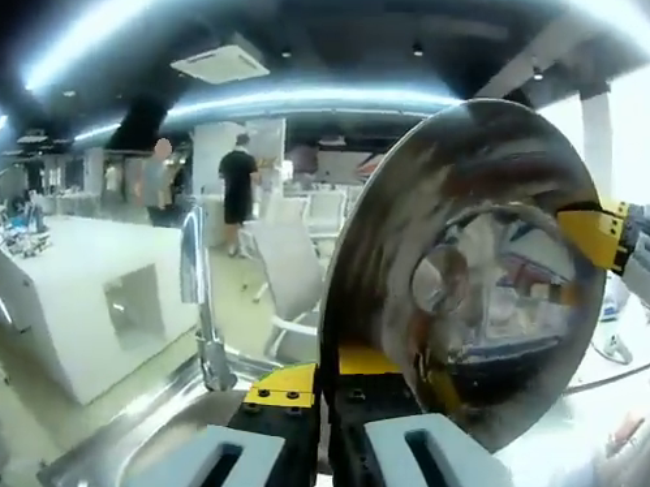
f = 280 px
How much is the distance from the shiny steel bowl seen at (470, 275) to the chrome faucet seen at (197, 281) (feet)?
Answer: 0.7 feet
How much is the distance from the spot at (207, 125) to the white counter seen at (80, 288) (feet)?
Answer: 14.2 feet
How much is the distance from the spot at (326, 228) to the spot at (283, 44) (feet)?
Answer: 7.3 feet
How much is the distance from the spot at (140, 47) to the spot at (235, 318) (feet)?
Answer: 10.2 feet
